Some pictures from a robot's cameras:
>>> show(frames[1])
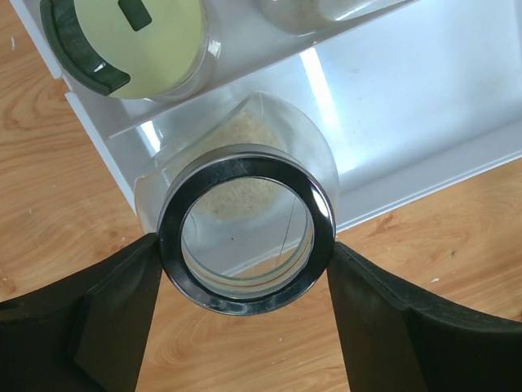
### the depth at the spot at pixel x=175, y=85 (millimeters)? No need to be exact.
approx. 110 millimetres

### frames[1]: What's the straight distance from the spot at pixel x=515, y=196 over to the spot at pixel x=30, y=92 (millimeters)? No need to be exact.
approx. 342 millimetres

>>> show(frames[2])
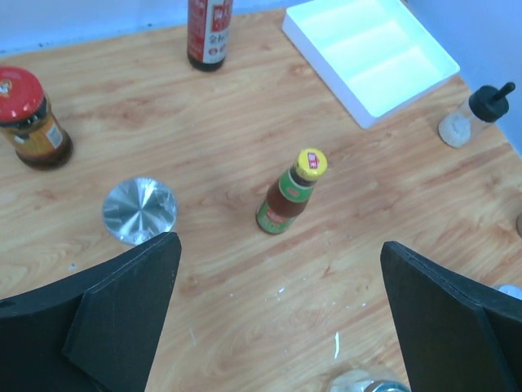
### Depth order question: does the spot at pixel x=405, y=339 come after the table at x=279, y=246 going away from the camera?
no

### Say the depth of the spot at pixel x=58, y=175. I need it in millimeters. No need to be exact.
approx. 496 millimetres

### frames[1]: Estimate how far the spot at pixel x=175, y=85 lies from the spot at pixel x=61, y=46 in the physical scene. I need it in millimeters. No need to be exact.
approx. 35 millimetres

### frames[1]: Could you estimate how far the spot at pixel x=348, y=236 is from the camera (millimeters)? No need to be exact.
approx. 265 millimetres

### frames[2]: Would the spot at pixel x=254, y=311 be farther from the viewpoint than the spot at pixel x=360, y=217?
no

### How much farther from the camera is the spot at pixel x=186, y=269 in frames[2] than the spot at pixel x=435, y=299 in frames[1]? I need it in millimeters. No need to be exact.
394 millimetres

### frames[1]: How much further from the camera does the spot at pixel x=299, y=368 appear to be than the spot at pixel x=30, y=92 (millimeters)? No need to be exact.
approx. 100 millimetres

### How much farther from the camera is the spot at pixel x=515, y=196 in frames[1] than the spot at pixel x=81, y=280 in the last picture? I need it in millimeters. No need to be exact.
176 millimetres

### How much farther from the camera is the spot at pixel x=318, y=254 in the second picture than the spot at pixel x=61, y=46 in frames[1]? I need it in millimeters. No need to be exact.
423 millimetres

